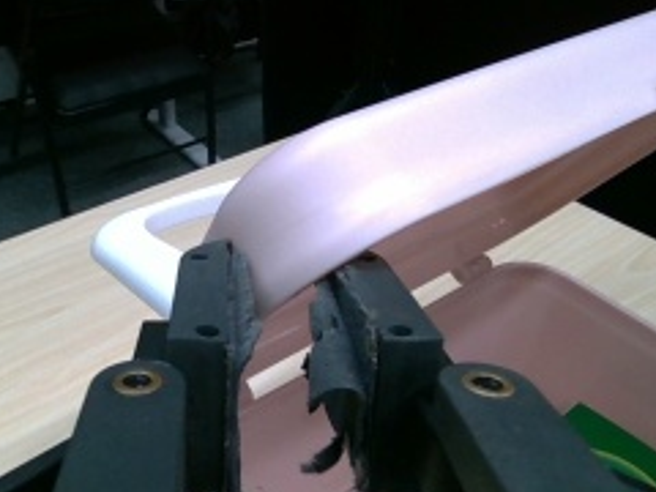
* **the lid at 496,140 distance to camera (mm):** 116
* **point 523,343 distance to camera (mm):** 339
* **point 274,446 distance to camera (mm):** 264
